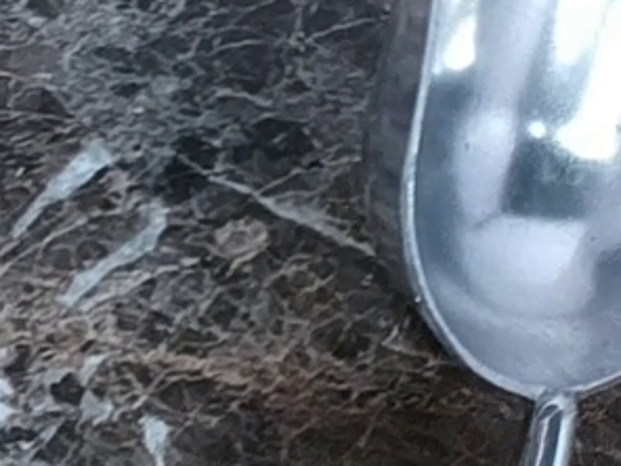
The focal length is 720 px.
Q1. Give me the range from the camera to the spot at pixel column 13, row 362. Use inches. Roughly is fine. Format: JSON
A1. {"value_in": 5}

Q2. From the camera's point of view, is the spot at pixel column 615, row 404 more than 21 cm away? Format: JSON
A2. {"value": false}

